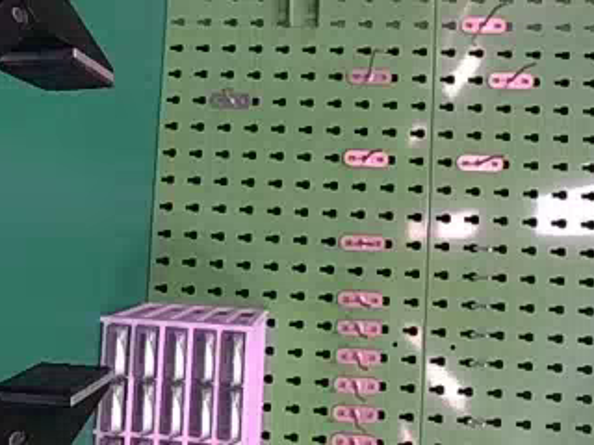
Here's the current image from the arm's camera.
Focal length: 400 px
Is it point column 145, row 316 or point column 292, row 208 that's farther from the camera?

point column 292, row 208

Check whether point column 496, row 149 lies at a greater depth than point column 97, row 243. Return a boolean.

True

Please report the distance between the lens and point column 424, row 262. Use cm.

69.8

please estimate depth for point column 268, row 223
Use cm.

71.8

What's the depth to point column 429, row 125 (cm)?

70.9

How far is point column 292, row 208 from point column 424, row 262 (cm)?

25.0

